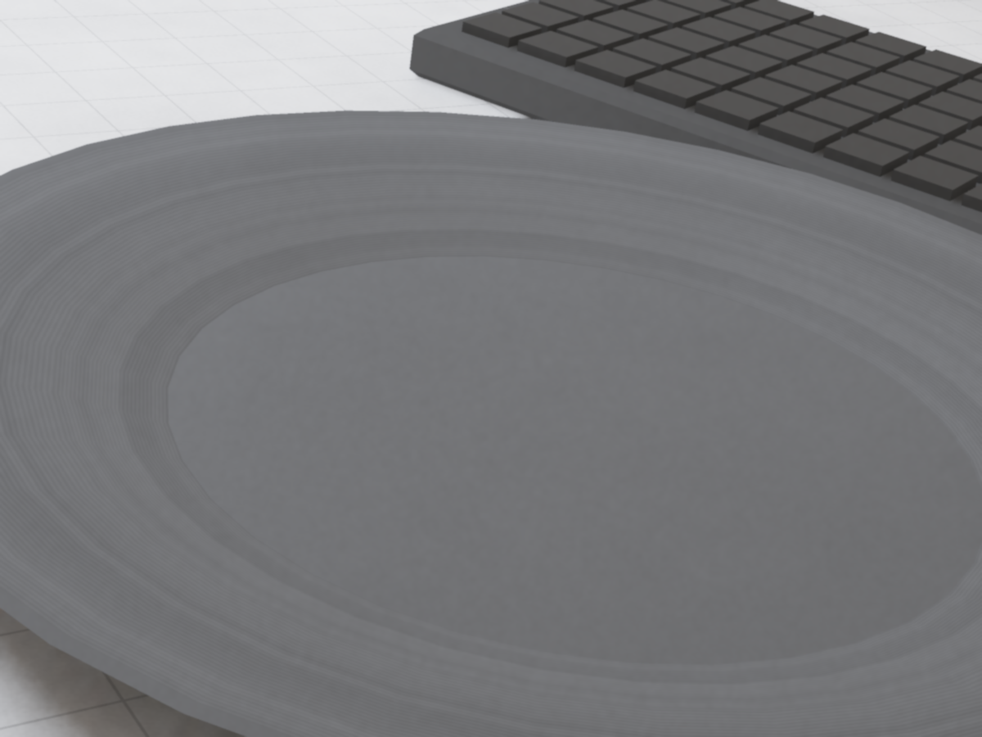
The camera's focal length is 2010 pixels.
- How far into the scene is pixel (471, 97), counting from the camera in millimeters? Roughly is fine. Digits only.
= 557
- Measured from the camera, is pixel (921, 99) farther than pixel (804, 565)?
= Yes
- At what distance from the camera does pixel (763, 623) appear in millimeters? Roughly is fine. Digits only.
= 328
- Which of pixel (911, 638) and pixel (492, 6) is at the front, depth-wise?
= pixel (911, 638)
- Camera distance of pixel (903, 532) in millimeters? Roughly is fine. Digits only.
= 362
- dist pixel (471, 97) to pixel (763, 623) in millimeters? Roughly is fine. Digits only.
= 261
